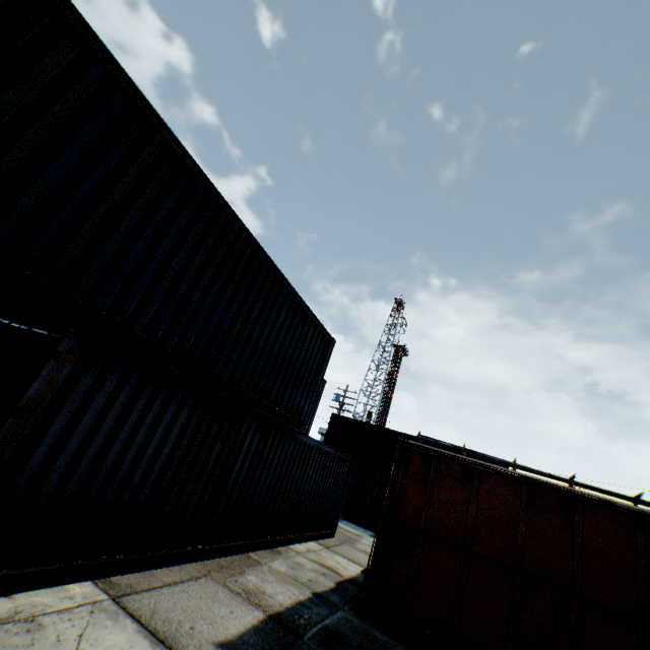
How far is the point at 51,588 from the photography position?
4.09 meters

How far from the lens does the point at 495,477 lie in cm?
675

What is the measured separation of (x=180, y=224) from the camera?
16.7 feet

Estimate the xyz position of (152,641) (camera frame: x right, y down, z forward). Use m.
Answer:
(-2.02, 3.72, 3.82)

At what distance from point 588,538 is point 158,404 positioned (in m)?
7.86

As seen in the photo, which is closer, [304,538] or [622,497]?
[622,497]

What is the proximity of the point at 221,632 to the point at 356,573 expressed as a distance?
19.7 ft

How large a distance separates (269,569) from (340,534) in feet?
24.5

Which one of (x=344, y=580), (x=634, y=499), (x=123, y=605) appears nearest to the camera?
(x=123, y=605)

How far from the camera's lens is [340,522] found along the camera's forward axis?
1658 centimetres

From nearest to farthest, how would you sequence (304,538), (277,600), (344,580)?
(277,600), (344,580), (304,538)

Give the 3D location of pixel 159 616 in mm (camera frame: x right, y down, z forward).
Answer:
(-2182, 3860, 4297)

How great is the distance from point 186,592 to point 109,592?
116cm

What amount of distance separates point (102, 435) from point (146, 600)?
2.40m

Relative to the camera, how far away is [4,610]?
3488mm

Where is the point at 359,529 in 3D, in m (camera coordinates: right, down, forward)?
(1.72, 10.35, 16.44)

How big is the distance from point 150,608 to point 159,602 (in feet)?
0.75

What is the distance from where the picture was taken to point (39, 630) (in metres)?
3.40

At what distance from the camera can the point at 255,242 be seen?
6629 millimetres

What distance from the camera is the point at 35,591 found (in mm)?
3938

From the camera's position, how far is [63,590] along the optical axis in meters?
4.13

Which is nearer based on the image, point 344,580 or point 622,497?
point 622,497

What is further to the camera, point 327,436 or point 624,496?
point 327,436
